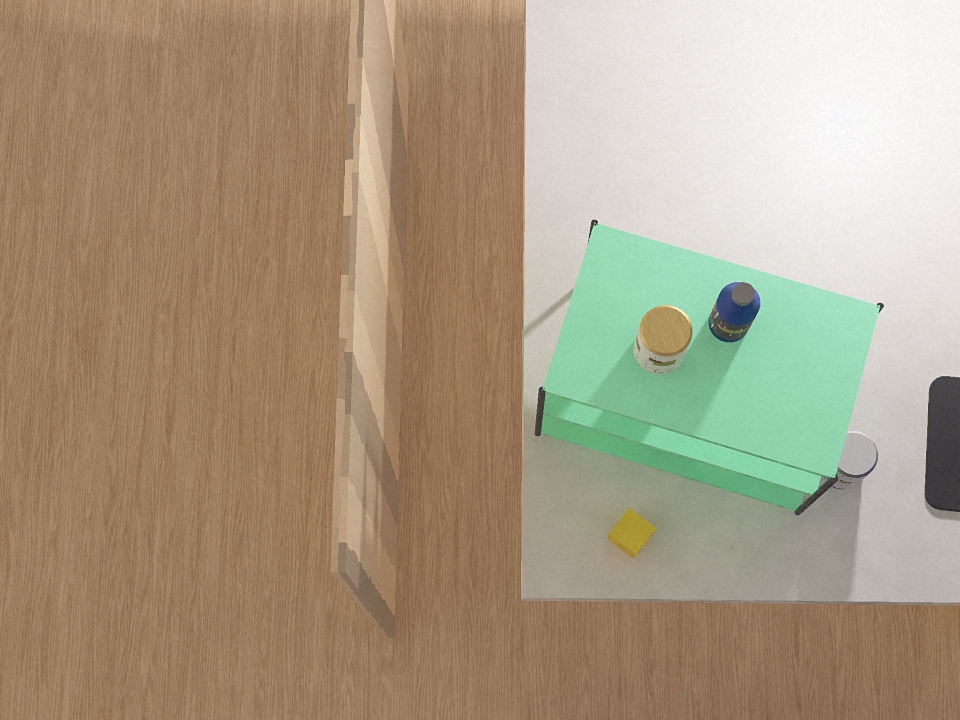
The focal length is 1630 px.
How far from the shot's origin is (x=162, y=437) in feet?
10.811

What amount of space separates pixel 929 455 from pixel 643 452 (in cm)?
45.7

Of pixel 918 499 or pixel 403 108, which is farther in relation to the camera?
pixel 403 108

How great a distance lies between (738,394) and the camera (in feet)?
7.680

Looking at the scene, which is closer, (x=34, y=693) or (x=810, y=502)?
(x=810, y=502)

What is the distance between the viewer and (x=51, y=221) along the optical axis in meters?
3.415

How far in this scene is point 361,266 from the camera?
7.838 ft

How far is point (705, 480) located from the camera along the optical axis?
259.9 cm

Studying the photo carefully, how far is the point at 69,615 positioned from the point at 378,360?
37.20 inches

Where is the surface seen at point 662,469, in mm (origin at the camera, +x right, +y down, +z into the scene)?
(292, 175, 2606)

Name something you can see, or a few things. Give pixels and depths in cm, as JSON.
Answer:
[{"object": "bottle", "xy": [734, 311], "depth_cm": 224.6}]

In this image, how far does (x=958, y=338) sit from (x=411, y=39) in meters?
1.415

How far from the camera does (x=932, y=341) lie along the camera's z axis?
266.6 cm

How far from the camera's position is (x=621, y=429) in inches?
97.48

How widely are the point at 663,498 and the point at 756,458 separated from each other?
0.204m

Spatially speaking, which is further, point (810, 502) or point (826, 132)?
point (826, 132)

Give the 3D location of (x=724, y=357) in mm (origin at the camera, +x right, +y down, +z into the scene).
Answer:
(353, -4, 2355)

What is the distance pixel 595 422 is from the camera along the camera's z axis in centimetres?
247.9
